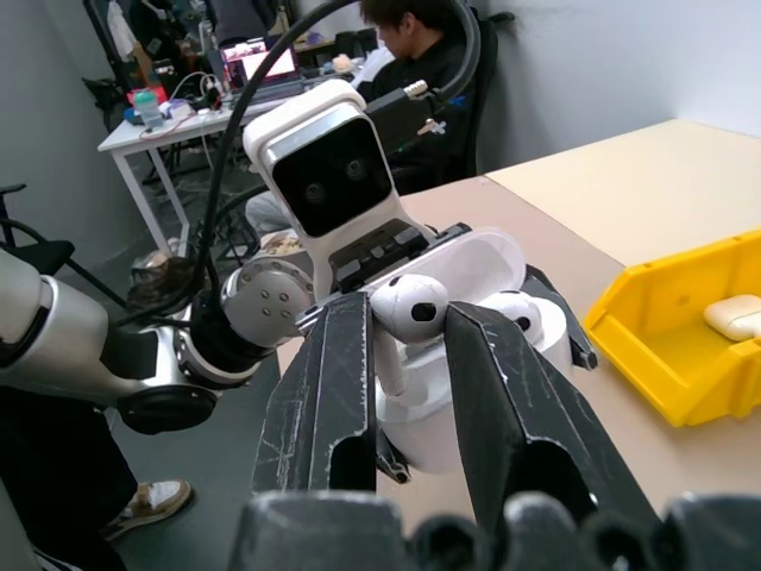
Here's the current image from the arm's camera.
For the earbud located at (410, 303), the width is 15 millimeters.
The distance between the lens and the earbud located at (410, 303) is 98 millimeters.
